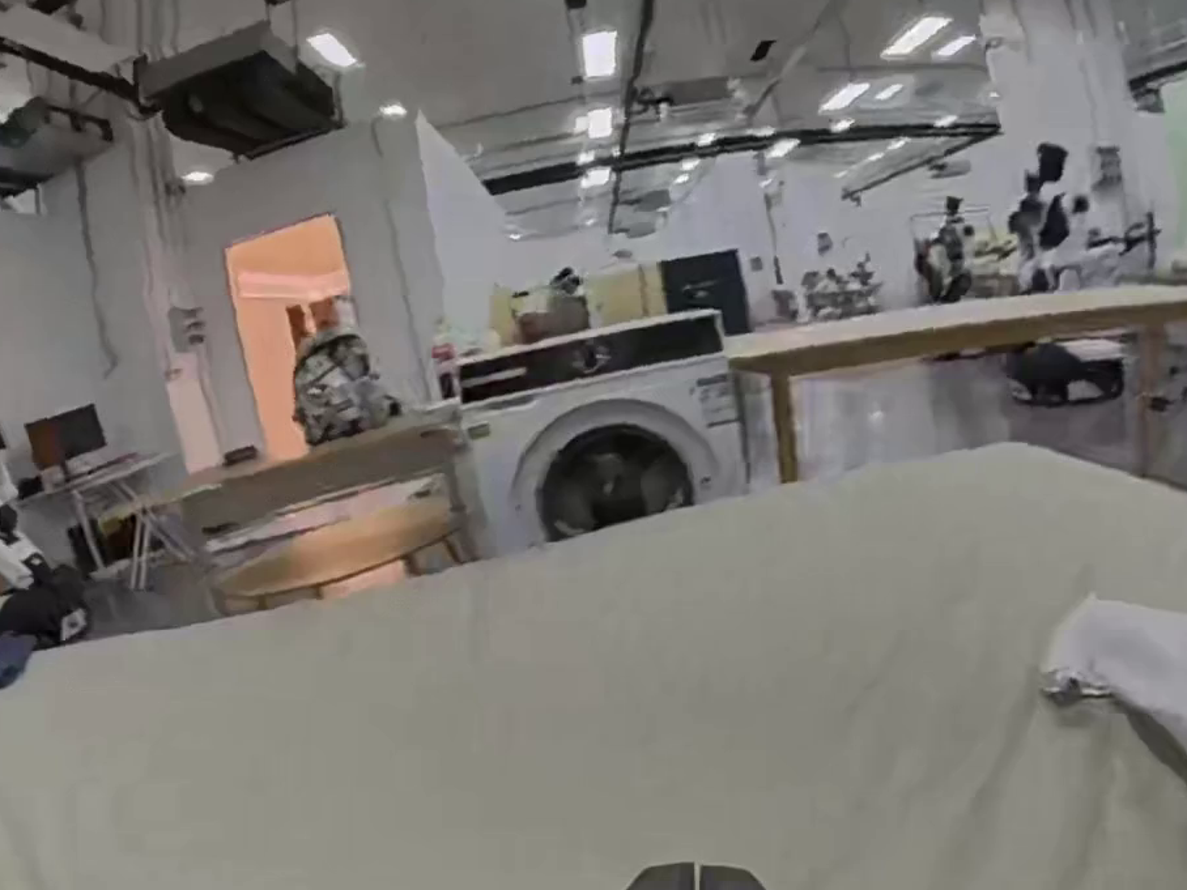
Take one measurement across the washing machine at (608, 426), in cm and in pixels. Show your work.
Actual size ~ 58.9 cm
Endpoints: (472, 459), (736, 395)
Size in the image = sqrt((736 - 472)**2 + (459 - 395)**2) = 272 px
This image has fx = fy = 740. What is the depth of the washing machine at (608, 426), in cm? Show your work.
Distance from the camera = focal length * actual size / size in the image = 740 * 58.9 / 272 = 160.2 cm
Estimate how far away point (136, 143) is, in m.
4.509
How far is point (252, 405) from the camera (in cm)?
588.3
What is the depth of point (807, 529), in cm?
91.8
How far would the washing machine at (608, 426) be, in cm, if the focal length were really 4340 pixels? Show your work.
Distance from the camera = focal length * actual size / size in the image = 4340 * 58.9 / 272 = 939.8 cm
